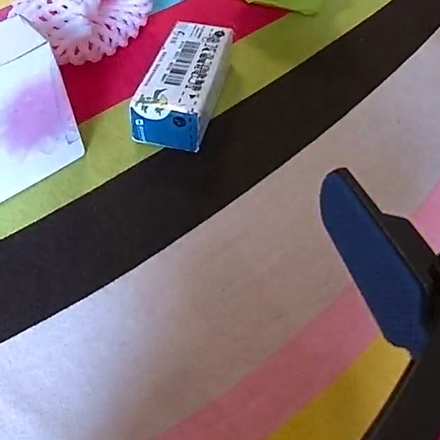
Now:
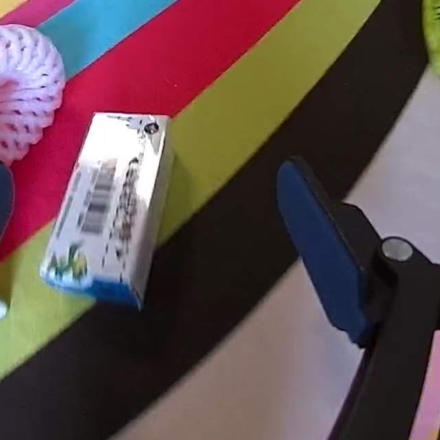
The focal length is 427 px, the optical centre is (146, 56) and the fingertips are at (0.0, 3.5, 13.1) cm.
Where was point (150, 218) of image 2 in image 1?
[211, 94]
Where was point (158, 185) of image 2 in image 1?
[218, 78]
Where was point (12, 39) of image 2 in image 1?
out of view
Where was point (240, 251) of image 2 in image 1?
[273, 126]
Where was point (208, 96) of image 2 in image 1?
[257, 35]
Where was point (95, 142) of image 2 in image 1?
[178, 36]
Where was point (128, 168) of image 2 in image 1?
[201, 52]
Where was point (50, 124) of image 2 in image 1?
[135, 36]
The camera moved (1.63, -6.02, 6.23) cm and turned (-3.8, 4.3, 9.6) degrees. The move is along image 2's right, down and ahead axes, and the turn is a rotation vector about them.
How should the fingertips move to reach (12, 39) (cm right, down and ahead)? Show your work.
In image 1: out of view, so can't triangulate
Depth: about 18.1 cm
Right of the camera: about -5.9 cm
Down from the camera: about -0.8 cm
Offset = (right, down, depth) - fingertips = (-5.9, -0.8, 18.1) - (0.0, 3.5, 13.1) = (-5.9, -4.3, 5.0) cm
Between the fingers? no
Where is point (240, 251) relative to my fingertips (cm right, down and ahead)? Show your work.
In image 1: (273, 126)
Lens distortion: too large to triangulate
Depth: about 14.3 cm
Right of the camera: about 3.5 cm
Down from the camera: about 7.2 cm
Offset = (right, down, depth) - fingertips = (3.5, 7.2, 14.3) - (0.0, 3.5, 13.1) = (3.5, 3.7, 1.2) cm
Between the fingers? no
